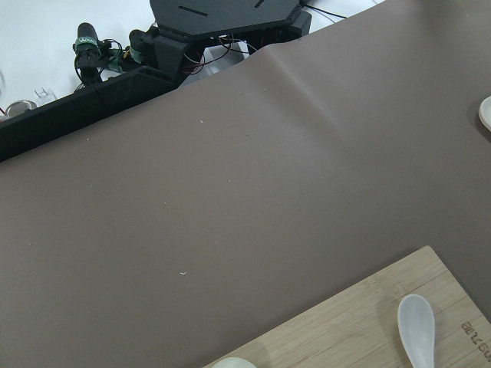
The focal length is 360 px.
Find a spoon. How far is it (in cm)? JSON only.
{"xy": [415, 313], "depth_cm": 35.6}
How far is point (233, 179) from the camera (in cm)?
47.0
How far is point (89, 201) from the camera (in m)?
0.46
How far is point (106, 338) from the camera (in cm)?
37.9
